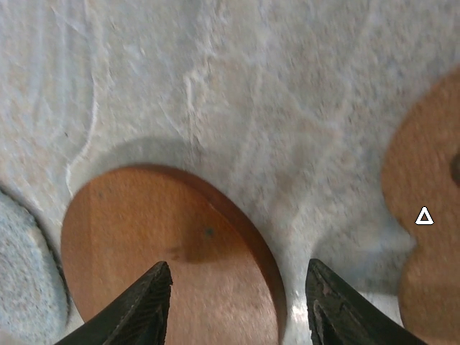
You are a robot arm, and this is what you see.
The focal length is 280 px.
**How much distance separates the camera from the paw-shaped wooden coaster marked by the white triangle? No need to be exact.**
7 cm.

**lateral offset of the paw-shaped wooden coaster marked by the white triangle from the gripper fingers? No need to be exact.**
Best guess: 5 cm to the right.

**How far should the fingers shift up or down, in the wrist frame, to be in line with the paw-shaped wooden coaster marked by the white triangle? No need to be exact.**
Roughly 3 cm up.

